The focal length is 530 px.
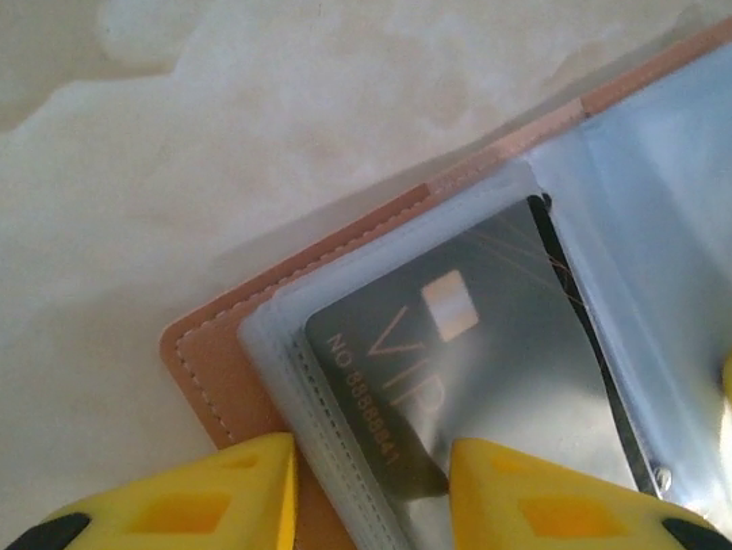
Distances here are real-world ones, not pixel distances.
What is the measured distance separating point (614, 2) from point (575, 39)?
1.7 centimetres

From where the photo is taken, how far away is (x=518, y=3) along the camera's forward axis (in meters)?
0.118

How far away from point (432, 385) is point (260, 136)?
0.181 ft

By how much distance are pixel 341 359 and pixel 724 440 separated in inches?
4.25

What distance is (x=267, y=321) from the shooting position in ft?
0.300

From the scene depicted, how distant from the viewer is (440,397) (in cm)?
9.6

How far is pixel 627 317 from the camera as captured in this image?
123 mm

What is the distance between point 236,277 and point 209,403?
0.074ft

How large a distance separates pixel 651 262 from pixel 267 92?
96 millimetres

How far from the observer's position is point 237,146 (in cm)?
9.6

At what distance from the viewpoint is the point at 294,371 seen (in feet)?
0.298

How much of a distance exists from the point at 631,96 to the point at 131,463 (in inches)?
5.24

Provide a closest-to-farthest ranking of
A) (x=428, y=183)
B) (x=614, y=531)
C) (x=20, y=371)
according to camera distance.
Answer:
(x=614, y=531), (x=20, y=371), (x=428, y=183)

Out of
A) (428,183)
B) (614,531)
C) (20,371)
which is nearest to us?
(614,531)

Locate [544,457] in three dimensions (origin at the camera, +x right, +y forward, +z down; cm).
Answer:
(3.5, 10.5, 3.6)

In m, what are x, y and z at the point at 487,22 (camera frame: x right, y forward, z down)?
(0.027, 0.115, -0.055)

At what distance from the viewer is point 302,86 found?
3.95 inches

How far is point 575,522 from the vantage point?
0.235 ft

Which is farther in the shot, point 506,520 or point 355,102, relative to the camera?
point 355,102

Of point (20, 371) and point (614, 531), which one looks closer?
point (614, 531)

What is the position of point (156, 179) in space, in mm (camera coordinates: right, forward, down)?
(-36, 91, -16)

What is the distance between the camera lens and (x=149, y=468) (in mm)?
91

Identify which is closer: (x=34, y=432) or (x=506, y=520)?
(x=506, y=520)
